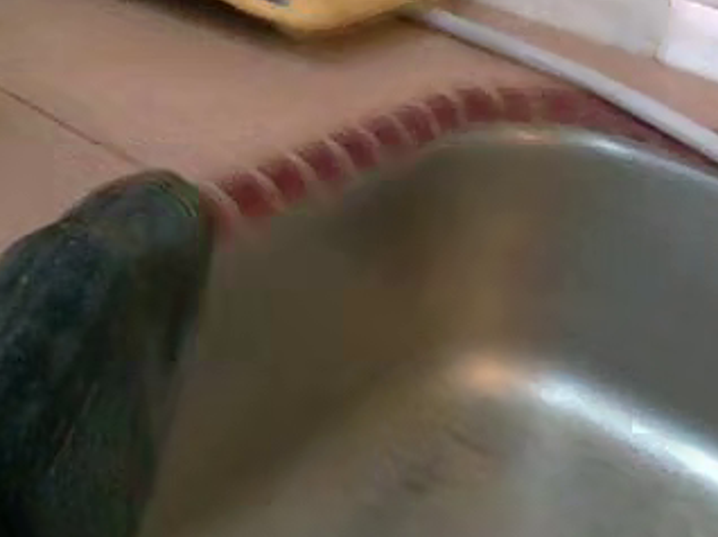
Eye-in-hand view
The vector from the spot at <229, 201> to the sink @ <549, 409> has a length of 206 millimetres.
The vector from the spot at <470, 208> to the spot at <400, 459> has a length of 115 millimetres.
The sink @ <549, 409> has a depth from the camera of 432 millimetres.
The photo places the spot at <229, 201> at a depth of 302 millimetres.
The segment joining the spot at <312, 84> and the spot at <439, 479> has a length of 182 millimetres.
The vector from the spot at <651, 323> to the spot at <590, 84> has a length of 112 millimetres.
